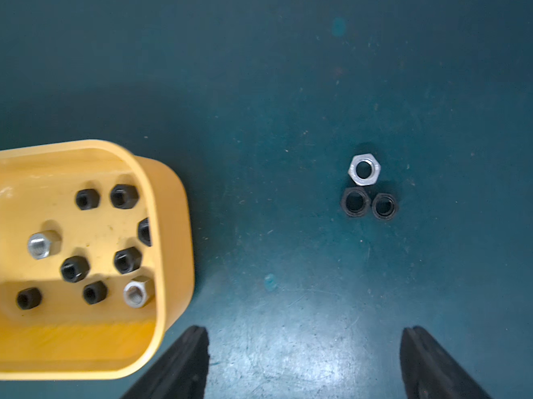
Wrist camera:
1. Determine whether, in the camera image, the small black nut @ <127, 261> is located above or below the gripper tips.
Above
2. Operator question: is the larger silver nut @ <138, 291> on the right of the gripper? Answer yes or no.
No
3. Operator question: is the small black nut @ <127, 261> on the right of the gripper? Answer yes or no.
No
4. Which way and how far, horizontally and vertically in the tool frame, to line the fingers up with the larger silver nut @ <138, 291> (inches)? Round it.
6 inches left, 4 inches down
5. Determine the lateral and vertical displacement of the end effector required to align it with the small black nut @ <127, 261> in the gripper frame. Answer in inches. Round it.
6 inches left, 3 inches down
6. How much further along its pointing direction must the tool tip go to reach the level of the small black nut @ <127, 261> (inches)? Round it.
6 inches
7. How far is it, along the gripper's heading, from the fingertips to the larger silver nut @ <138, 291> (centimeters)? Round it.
13 centimeters
